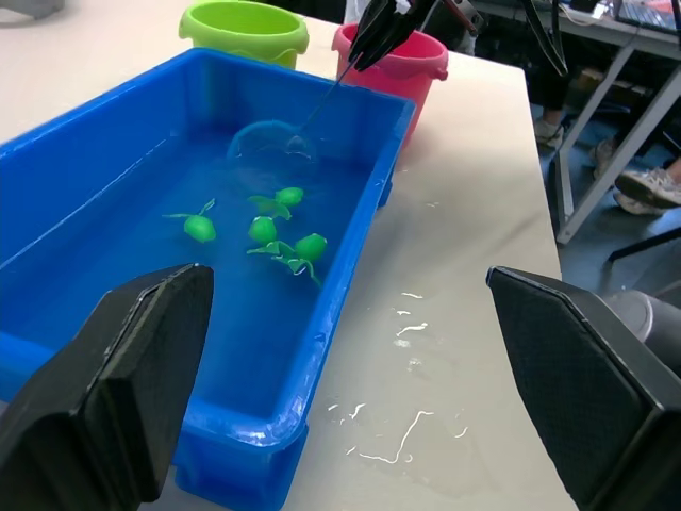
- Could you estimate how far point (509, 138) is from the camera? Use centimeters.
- Approx. 53 cm.
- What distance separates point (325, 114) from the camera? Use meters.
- Approx. 0.35 m.
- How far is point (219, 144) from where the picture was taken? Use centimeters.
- Approx. 38 cm.
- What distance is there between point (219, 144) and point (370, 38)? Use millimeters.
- Approx. 157 mm.
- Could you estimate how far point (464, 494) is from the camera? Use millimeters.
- Approx. 200 mm.
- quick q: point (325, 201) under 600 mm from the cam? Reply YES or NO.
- YES.
